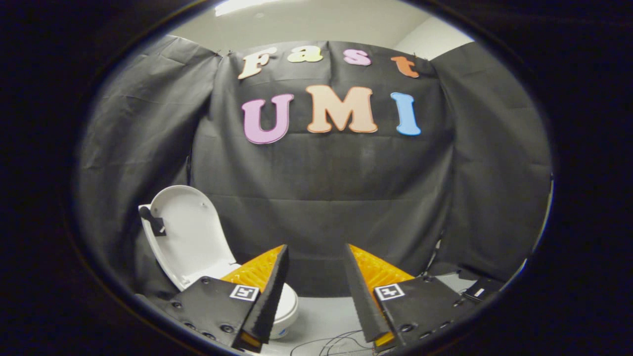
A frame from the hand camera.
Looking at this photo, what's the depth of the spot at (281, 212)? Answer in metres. Somewhere near 0.769 metres.
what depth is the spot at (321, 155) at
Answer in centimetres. It's about 75.0 centimetres away.
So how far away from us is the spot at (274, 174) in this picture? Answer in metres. Depth: 0.775 metres.
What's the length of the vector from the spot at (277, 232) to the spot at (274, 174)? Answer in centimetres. Straight line: 33.4 centimetres.
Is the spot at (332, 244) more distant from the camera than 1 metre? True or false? false
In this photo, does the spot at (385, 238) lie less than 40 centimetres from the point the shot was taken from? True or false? false
